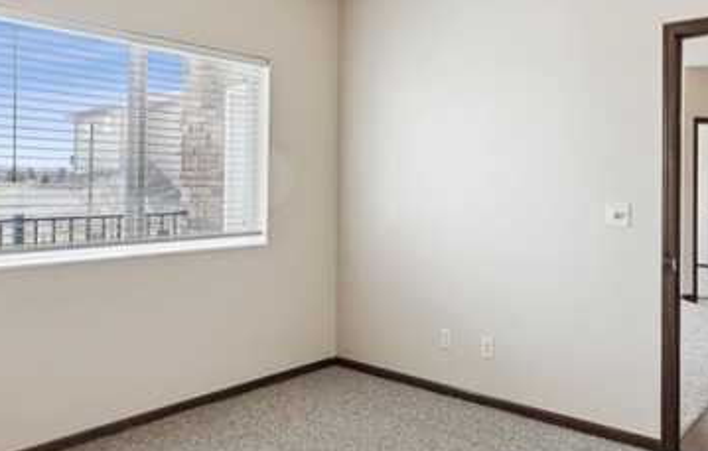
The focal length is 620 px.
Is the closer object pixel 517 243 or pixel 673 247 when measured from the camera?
pixel 673 247

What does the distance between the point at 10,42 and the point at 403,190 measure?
2222mm

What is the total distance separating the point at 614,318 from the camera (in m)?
3.06

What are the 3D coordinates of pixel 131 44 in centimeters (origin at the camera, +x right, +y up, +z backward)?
(-116, 97, -342)

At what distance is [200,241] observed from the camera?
386cm

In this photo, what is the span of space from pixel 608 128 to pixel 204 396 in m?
2.73

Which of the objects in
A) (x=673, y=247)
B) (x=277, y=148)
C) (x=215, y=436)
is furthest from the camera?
(x=277, y=148)

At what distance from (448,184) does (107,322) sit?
6.60 ft

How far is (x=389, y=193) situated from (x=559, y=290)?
1.35m

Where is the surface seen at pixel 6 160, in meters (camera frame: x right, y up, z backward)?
(-1.56, 0.31, -3.06)

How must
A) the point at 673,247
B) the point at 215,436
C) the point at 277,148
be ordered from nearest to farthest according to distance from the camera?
the point at 673,247
the point at 215,436
the point at 277,148

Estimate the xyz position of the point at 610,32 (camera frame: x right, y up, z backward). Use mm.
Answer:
(1328, 1001, -2982)

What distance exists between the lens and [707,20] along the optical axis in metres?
2.65

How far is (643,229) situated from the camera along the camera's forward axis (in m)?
2.90

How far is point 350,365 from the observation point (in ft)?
14.5

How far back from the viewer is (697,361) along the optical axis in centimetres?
432

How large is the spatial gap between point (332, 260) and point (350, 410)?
3.86 feet

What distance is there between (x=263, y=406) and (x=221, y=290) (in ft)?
2.36

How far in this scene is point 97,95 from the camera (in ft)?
11.0

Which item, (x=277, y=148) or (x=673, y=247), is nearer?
(x=673, y=247)

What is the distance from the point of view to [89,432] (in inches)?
132

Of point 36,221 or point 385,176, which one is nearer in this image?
point 36,221

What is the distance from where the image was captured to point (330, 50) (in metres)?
4.32
